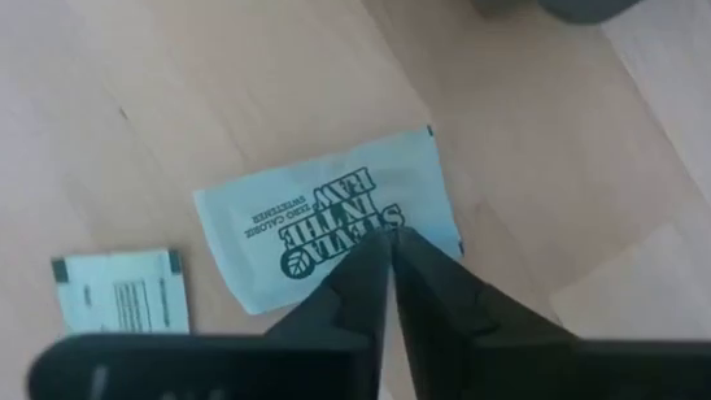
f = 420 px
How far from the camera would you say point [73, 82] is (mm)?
89 millimetres
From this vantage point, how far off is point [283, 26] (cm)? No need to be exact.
9 centimetres
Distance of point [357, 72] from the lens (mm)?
89 millimetres
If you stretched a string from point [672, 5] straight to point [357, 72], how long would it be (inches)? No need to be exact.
3 inches
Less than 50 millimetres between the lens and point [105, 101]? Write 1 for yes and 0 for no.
0
